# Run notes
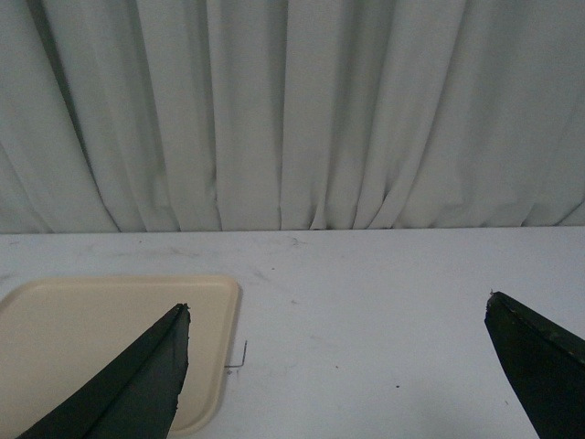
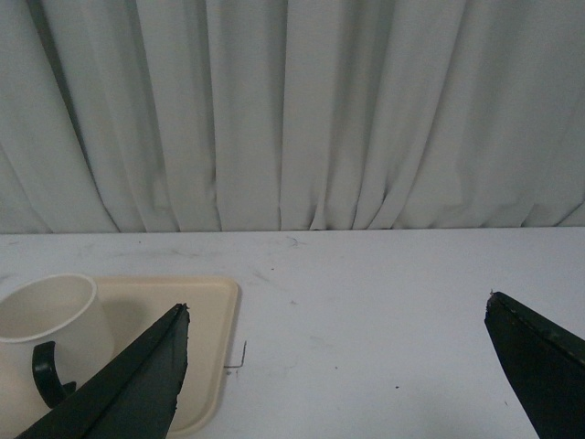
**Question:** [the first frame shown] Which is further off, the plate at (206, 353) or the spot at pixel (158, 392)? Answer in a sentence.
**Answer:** Comparing how far the plate at (206, 353) and the spot at pixel (158, 392) are from the camera, the farther is the plate at (206, 353).

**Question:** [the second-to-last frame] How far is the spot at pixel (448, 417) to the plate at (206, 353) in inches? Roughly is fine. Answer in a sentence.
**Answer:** Taking depth into account, the spot at pixel (448, 417) and the plate at (206, 353) are 10 in apart.

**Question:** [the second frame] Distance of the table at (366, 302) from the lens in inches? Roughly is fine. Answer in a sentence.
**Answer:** The table at (366, 302) appears at a camera distance of 19 in.

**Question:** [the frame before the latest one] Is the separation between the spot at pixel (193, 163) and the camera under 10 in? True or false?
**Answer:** false

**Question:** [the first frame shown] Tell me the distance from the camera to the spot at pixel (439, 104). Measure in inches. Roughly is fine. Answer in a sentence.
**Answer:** The spot at pixel (439, 104) has a depth from the camera of 20 in.

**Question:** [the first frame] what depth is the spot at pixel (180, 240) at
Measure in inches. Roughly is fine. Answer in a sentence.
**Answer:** The depth of the spot at pixel (180, 240) is 24 in.

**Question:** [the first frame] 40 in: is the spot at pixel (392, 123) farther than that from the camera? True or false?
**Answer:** false

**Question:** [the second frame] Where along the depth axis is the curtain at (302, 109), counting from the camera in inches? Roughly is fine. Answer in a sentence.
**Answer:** Looking through the camera, the curtain at (302, 109) is about 19 in away.

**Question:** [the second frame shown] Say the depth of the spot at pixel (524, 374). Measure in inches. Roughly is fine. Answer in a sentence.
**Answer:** From where the picture was taken, the spot at pixel (524, 374) is about 3 in away.

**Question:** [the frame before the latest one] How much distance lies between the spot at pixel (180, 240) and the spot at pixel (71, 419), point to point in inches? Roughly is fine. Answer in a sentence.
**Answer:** In the real scene, the spot at pixel (180, 240) and the spot at pixel (71, 419) are separated by 23 in, point to point.

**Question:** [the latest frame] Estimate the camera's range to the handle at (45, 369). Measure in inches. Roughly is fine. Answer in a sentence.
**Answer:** The camera sees the handle at (45, 369) at a depth of 12 in.

